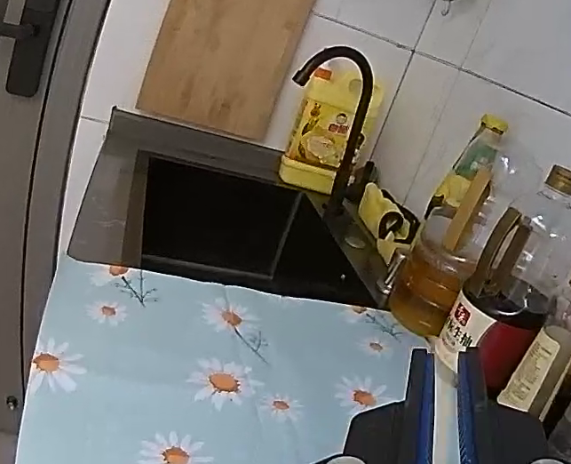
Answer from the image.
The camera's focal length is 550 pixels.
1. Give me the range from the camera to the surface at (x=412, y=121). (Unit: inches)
From where the picture was taken, the surface at (x=412, y=121) is about 39.6 in away.
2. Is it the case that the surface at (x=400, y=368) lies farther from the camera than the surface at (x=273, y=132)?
no
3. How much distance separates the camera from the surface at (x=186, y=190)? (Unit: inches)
Seen from the camera, the surface at (x=186, y=190) lies at a depth of 39.1 in.
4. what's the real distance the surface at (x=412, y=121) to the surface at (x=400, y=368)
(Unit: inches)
Measured point to point, the surface at (x=412, y=121) and the surface at (x=400, y=368) are 22.7 in apart.
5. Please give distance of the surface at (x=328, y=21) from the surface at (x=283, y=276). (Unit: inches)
The surface at (x=283, y=276) lies at a distance from the surface at (x=328, y=21) of about 19.7 in.
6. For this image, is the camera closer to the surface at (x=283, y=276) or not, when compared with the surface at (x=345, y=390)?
no
